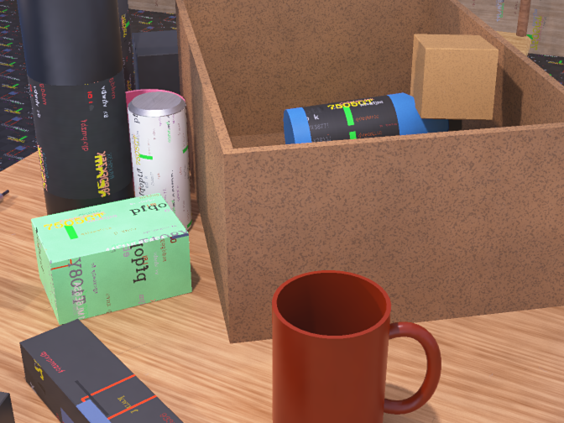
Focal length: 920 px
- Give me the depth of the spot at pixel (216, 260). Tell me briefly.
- In camera coordinates, the spot at pixel (216, 260) has a depth of 80.0 centimeters.
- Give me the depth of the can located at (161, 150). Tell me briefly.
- In camera coordinates, the can located at (161, 150) has a depth of 83.9 centimeters.
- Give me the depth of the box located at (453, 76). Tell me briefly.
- In camera coordinates, the box located at (453, 76) has a depth of 79.5 centimeters.
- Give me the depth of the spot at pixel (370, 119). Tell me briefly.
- In camera coordinates, the spot at pixel (370, 119) has a depth of 83.8 centimeters.
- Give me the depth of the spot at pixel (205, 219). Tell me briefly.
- In camera coordinates, the spot at pixel (205, 219) has a depth of 87.5 centimeters.
